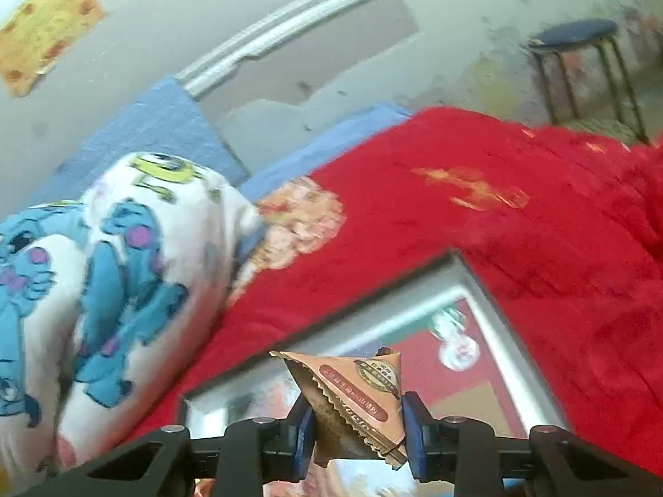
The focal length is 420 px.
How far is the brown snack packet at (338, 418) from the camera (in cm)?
13.7
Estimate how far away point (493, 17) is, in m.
1.158
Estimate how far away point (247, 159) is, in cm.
116.7
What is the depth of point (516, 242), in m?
0.346
